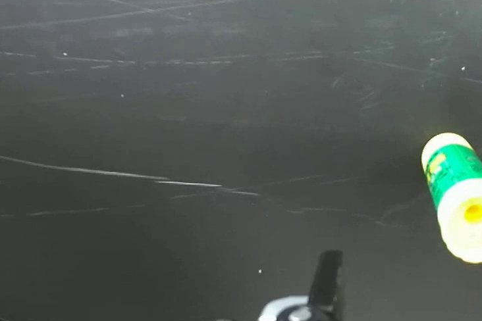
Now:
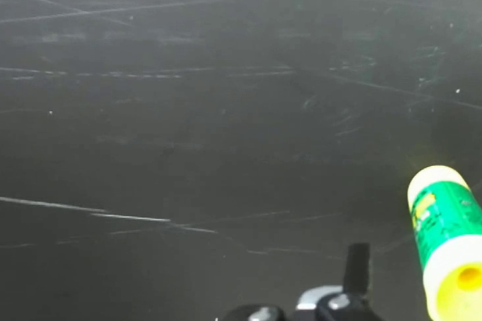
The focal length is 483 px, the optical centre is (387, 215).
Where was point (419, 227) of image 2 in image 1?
[432, 179]
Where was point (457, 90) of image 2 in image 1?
[462, 67]
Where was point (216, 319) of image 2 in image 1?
[260, 270]
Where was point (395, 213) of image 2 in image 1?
[412, 176]
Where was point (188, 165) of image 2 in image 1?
[236, 137]
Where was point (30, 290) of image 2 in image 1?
[105, 247]
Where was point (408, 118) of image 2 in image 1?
[421, 93]
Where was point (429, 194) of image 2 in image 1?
[440, 154]
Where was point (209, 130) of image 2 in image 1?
[254, 107]
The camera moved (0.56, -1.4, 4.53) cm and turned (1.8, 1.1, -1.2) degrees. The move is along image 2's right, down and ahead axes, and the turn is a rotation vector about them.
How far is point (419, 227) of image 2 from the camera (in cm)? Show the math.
Match in image 1: (432, 179)
Lens distortion: small
Corrected for the turn = (432, 179) rotated by (-1.8, -1.1, 1.2) degrees = (423, 195)
Parallax in y = 195 − 227 = -32 px
Pixels from centre = 195 − 215 = -20 px
Depth = (focal length × move down − pixels from centre × move ahead) ÷ parallax = (483 × (-1.4) − (-20) × 4.53) ÷ (-32) = (-676.2 − (-90.6)) ÷ (-32) = -585.6 ÷ (-32) = 18.3 cm
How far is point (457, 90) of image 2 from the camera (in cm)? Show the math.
Match in image 1: (462, 67)
Lens distortion: small
Corrected for the turn = (462, 67) rotated by (-1.8, -1.1, 1.2) degrees = (455, 85)
Parallax in y = 85 − 90 = -5 px, too small to triangulate
Estimated depth ≈ 23.4 cm
